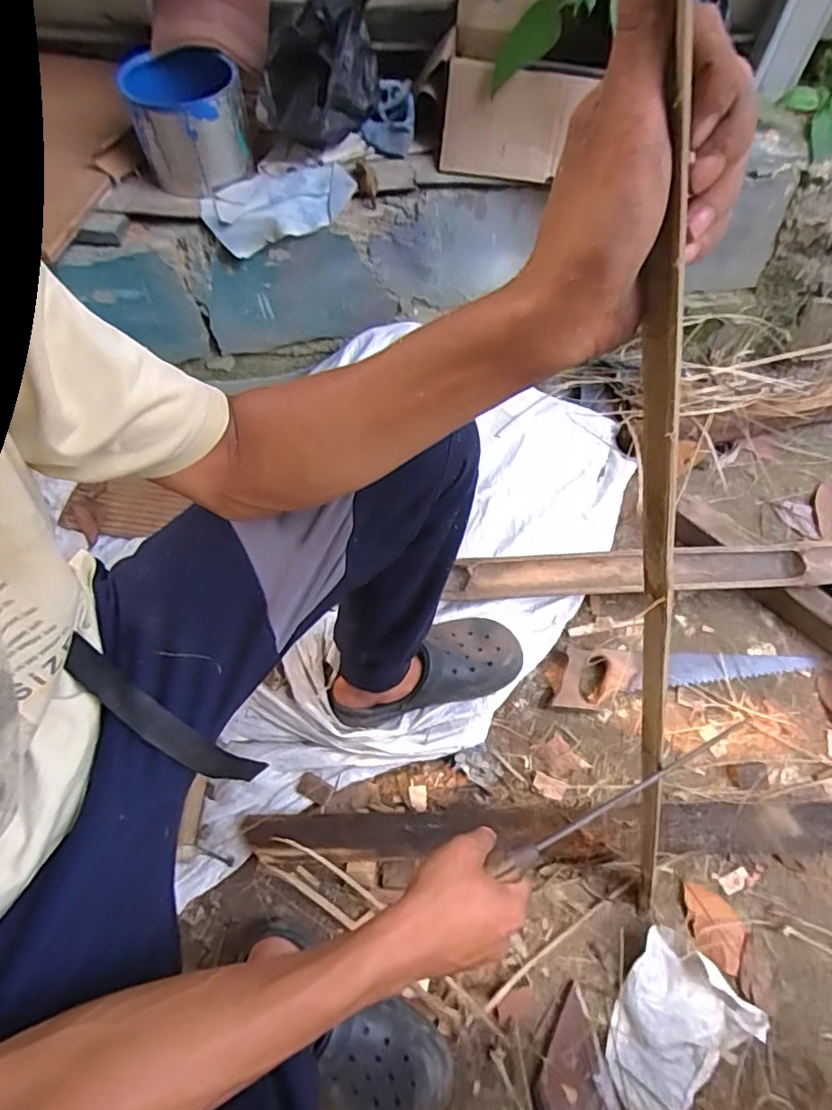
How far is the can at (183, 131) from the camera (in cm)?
80.0
